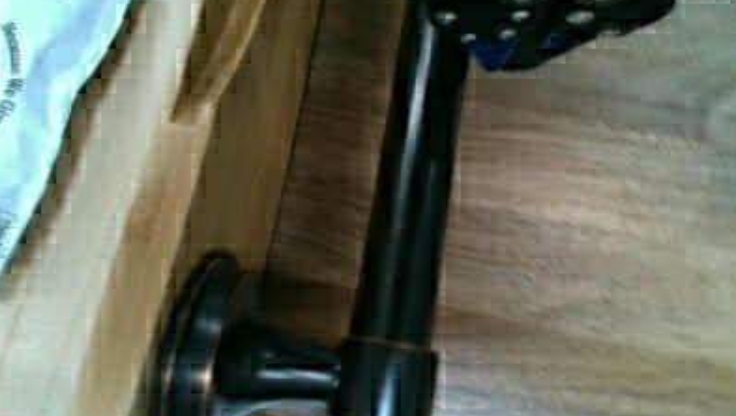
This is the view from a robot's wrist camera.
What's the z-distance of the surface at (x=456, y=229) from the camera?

22.3 cm

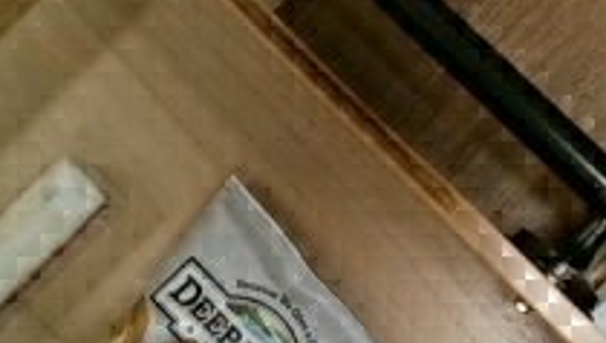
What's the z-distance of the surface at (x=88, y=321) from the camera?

45.6 cm

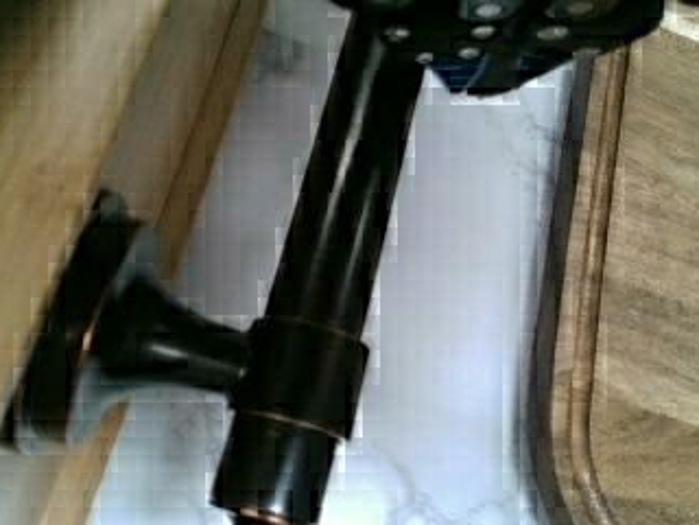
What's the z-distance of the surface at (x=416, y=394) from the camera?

22.4 cm

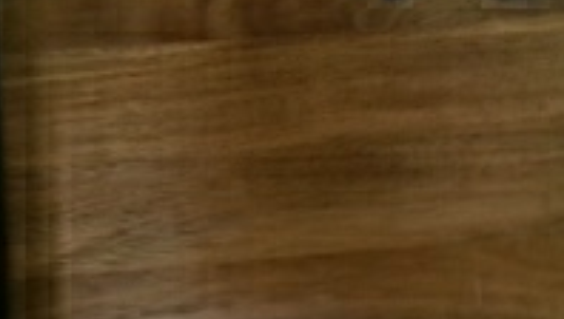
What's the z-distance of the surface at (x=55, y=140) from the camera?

33.1 cm

